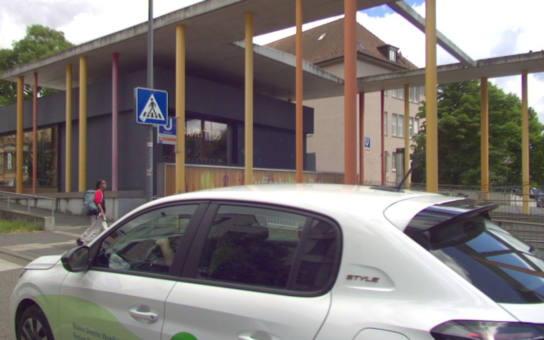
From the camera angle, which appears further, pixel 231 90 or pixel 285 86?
pixel 285 86

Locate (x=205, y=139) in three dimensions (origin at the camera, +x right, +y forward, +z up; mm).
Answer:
(-2920, 19186, 1266)

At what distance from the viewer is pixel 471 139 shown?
97.6ft

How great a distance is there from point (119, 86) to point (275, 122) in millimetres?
7969

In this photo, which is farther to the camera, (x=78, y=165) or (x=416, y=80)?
(x=416, y=80)

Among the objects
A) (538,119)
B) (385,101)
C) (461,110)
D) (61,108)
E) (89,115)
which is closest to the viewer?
(89,115)

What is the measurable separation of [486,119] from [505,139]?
11227mm

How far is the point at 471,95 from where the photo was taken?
30.7 metres

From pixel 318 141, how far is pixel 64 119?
84.5ft

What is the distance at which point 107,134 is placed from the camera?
17811 mm

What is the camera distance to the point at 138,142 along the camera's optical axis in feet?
54.5

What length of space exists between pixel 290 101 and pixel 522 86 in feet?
37.8

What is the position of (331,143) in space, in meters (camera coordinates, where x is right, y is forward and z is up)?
(5.22, 40.37, 2.30)

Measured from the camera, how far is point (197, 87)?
17.7 metres

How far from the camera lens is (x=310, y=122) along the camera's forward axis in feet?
81.2

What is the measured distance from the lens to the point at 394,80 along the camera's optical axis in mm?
21311

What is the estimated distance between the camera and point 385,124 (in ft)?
139

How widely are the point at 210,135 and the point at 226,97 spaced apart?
1772mm

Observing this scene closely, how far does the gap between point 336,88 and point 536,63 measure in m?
8.25

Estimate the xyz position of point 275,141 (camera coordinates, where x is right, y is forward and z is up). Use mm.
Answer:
(138, 22761, 1419)

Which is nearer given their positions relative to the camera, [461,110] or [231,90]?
[231,90]

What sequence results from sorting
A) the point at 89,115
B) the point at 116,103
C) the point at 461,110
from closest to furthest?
the point at 116,103, the point at 89,115, the point at 461,110

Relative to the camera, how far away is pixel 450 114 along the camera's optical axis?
30921 mm
